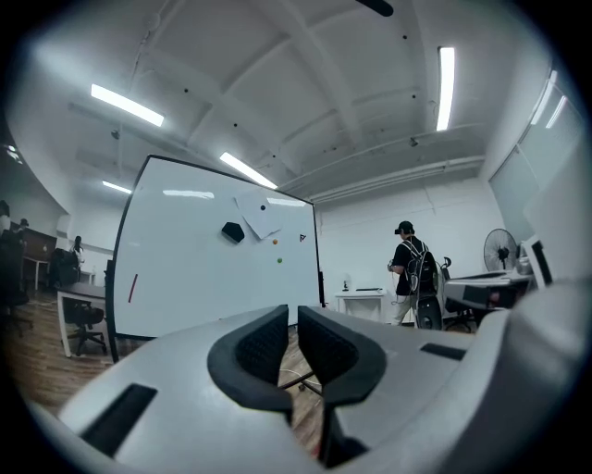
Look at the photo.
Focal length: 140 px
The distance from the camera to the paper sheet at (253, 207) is 83 cm.
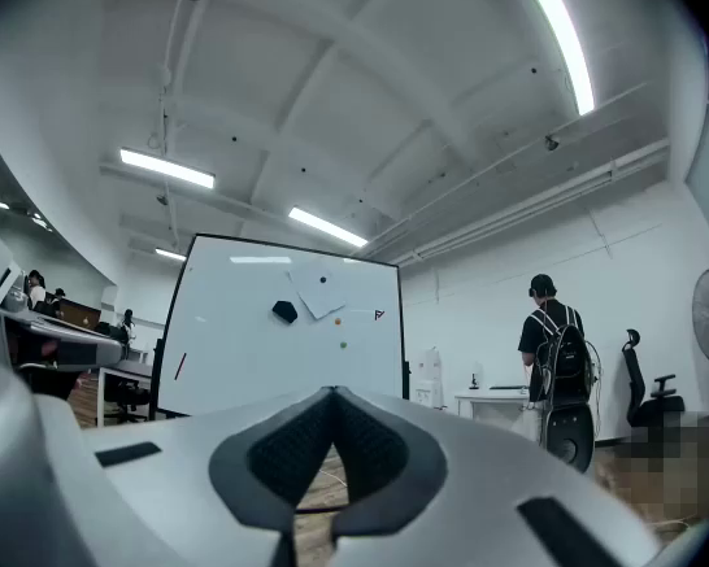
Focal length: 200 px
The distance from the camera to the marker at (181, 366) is 63 cm.
